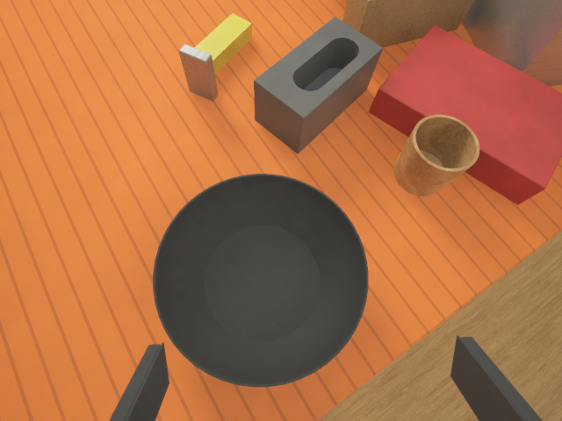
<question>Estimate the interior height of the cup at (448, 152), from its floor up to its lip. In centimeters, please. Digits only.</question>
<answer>4.6</answer>
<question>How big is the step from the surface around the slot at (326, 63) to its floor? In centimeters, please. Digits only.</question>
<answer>3.5</answer>
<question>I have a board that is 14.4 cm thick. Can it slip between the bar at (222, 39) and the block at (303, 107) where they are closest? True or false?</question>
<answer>False.</answer>
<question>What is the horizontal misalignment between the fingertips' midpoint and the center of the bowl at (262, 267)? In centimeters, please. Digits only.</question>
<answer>5.9</answer>
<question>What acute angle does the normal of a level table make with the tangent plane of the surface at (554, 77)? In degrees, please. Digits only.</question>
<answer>0</answer>
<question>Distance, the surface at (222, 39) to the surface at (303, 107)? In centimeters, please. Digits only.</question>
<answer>14.0</answer>
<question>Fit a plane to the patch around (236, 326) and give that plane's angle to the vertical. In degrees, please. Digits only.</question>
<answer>90</answer>
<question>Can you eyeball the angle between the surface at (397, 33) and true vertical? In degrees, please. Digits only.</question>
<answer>0</answer>
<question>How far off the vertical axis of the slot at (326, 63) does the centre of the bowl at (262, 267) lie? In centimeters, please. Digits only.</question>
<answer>18.5</answer>
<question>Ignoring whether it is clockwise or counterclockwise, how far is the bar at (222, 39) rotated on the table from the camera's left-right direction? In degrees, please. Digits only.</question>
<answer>56</answer>
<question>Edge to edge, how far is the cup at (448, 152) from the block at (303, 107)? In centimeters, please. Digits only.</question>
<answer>6.8</answer>
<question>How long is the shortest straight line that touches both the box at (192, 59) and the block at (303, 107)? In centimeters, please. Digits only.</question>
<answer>4.6</answer>
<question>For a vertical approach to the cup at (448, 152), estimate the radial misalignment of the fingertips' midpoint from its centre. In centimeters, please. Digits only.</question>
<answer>20.2</answer>
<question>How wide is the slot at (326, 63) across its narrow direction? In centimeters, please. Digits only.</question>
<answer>2.8</answer>
